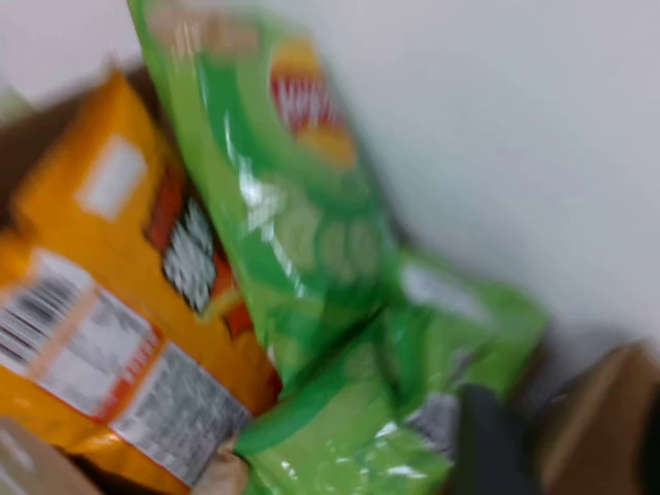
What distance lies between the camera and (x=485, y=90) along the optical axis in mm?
284

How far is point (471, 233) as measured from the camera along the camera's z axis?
0.337 meters

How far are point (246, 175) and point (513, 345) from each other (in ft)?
0.466

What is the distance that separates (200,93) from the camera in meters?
0.270

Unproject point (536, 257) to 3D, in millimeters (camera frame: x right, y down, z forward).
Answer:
(107, -2, 322)

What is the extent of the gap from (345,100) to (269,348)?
141 mm

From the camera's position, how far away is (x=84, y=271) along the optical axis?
25.9 centimetres

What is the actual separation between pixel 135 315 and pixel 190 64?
0.110 m

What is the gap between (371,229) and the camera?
0.997 ft

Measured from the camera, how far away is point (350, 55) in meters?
0.316

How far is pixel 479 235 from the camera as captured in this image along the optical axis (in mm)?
336

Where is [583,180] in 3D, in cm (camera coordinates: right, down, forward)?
(11.5, -3.6, 28.3)

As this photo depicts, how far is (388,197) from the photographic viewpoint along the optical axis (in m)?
0.354

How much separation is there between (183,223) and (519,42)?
0.167 meters

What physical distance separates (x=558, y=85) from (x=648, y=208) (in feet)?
0.220

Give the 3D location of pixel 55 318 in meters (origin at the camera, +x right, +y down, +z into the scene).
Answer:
(-0.107, 0.022, 0.248)

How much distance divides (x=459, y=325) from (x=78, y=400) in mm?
160

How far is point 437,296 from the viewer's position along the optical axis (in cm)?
28.1
